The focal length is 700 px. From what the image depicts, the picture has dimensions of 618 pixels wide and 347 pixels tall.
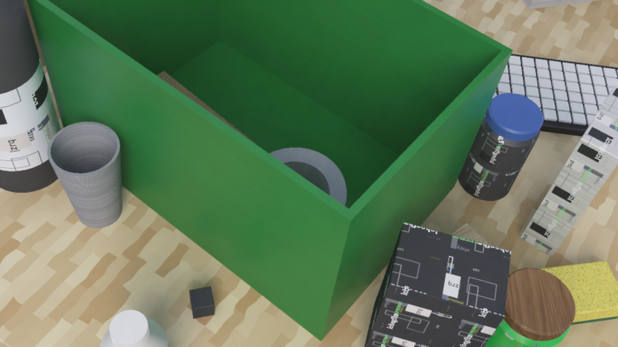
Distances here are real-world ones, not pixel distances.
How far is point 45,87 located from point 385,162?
0.392 m

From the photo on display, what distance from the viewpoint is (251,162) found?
571 mm

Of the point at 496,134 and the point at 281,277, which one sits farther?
the point at 496,134

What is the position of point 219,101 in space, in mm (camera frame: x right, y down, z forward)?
(-113, -91, 883)

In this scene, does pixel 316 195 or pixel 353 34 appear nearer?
pixel 316 195

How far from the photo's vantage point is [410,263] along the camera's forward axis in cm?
58.4

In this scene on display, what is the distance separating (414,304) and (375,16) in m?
0.317

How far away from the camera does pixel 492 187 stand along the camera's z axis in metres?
0.800

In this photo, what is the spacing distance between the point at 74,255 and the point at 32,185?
0.329 ft

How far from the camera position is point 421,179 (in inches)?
25.73

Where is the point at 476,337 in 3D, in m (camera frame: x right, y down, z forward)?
(0.144, 0.141, 0.599)

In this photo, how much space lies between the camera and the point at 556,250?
2.546ft

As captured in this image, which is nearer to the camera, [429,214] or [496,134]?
[496,134]

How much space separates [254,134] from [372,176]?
0.501 ft

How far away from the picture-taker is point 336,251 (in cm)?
57.1

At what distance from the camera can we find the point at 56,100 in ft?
2.506

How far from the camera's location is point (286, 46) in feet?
2.844
